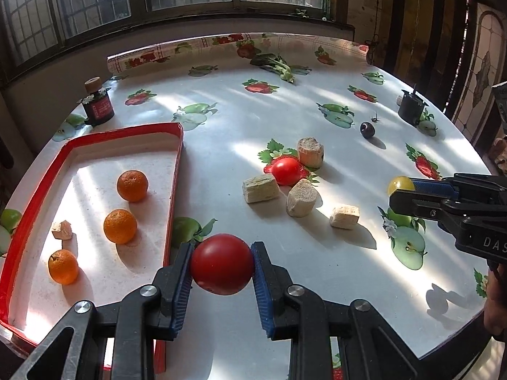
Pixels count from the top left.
Seen in the photo, is the red fruit at 221,264 positioned left or right of the dark plum at 366,129?
left
Measured from the red fruit at 221,264, is the red tray at 174,184 up or down in the camera frame?
up
Camera-relative depth: does the red tray at 174,184 move closer or farther to get to the dark jar at 98,107?
farther
In terms of the image's left and right, which way does the small beige chunk at 62,231 go to reach the dark plum at 366,129?
right
Would the robot find the red fruit at 221,264 too wide for its fingers, which open to 2 cm? Write 1 for yes and 0 for no.
1
